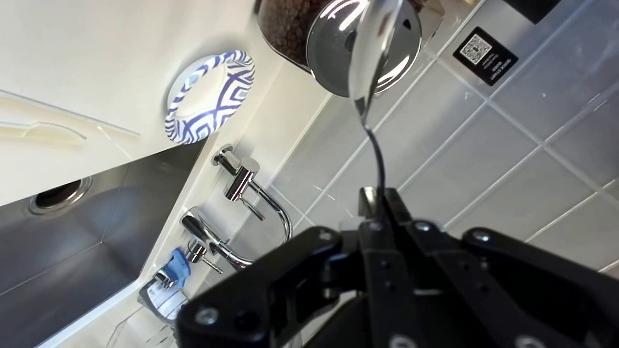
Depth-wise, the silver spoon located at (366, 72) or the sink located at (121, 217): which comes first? The silver spoon.
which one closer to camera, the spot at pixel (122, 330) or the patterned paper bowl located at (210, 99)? The patterned paper bowl located at (210, 99).
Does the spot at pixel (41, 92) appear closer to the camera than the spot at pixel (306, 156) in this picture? Yes.
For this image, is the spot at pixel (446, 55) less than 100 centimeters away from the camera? Yes.
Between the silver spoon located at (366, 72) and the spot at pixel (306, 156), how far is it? About 57 centimeters.
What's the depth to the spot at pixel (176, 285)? About 98 centimeters.
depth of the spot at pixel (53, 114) About 33 centimeters.
